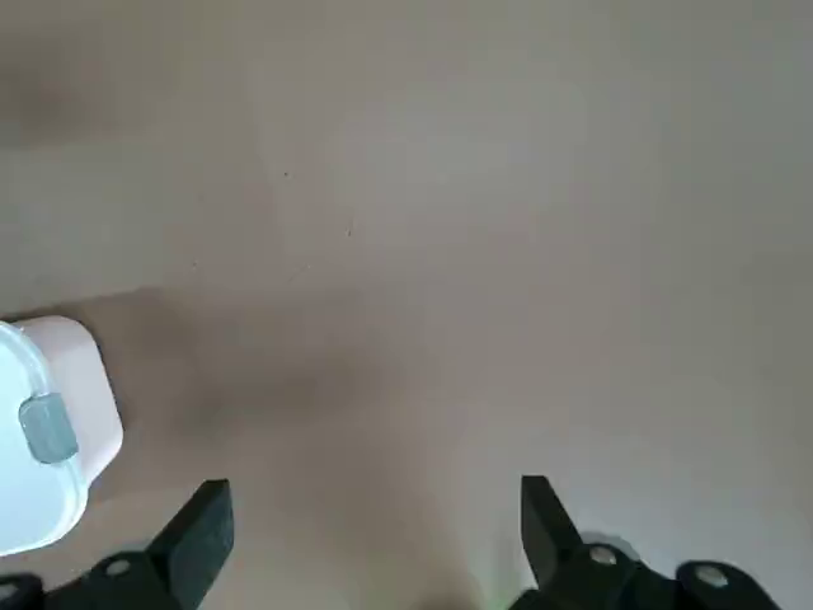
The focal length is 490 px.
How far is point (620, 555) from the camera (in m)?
0.099
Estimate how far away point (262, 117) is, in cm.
56.6
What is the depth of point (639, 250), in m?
0.611
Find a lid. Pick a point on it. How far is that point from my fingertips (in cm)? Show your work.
Where the fingertips would meet: pixel (381, 479), depth ≈ 15.6 cm
Lid: pixel (43, 489), depth ≈ 47.1 cm
Forward = object depth − fingertip depth = 47.1 − 15.6 = 31.5 cm
Right of the fingertips ≈ -34.3 cm
Down from the fingertips ≈ 12.2 cm
Straight-line distance = √(forward² + right² + down²) = √(31.5² + (-34.3)² + 12.2²) = 48.1 cm
